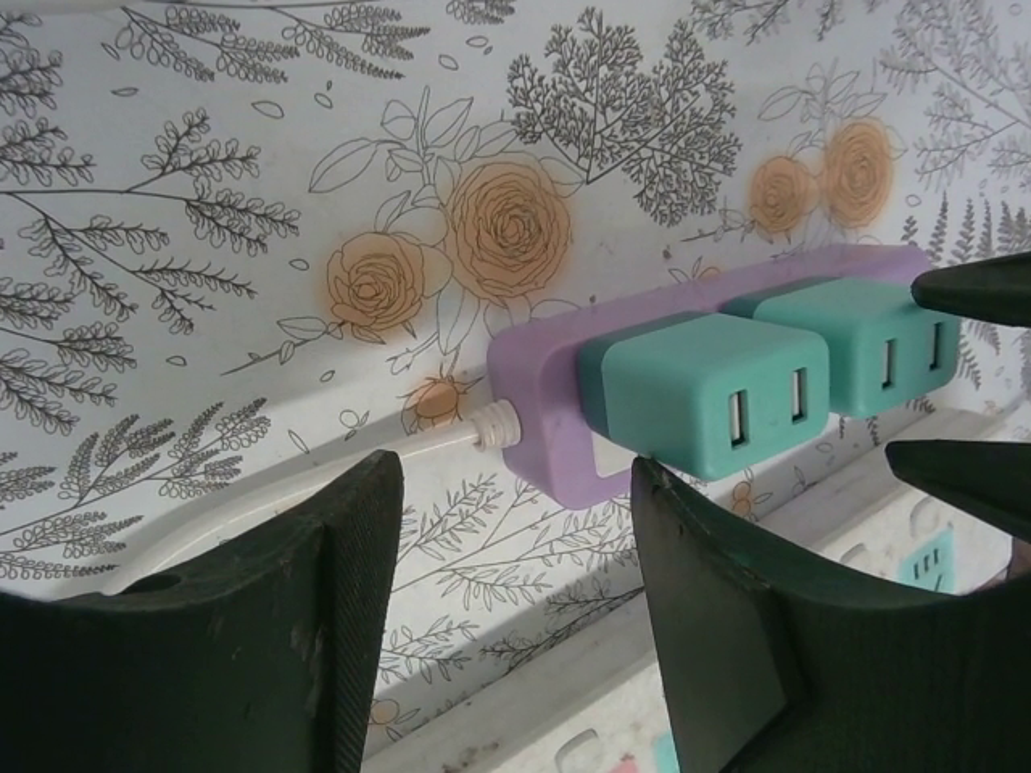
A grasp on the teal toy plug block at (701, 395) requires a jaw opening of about 5.7 centimeters.
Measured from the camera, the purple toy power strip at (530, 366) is 16.3 centimeters away.
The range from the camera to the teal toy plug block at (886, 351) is 14.9 centimeters.
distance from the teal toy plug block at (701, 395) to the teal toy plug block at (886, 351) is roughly 5.8 centimeters
